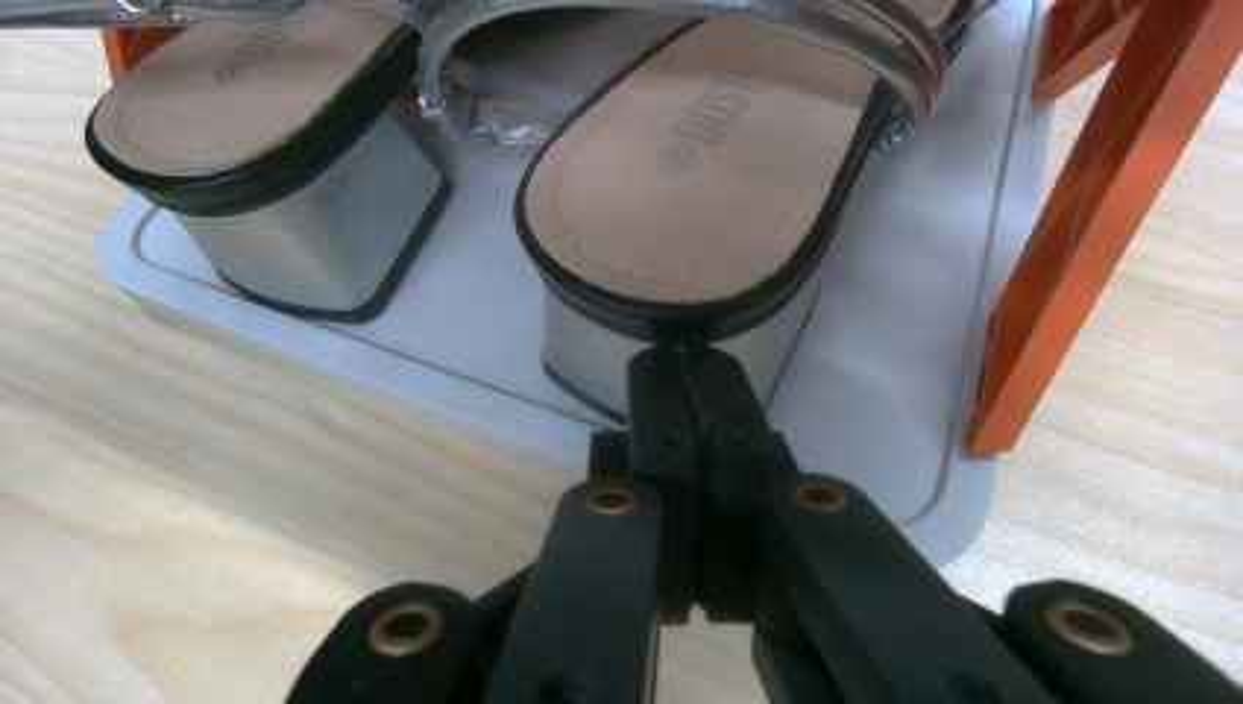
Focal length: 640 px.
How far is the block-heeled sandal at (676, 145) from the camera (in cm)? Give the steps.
Physical size ~ 4.7 cm
Endpoints: (593, 97), (832, 234)
Apparent size = sqrt((832 - 593)**2 + (234 - 97)**2) = 275 px
Distance = focal length * physical size / apparent size = 640 * 4.7 / 275 = 10.9 cm
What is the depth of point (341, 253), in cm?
15.1
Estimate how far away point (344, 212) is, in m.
0.147
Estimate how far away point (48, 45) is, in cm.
24.4
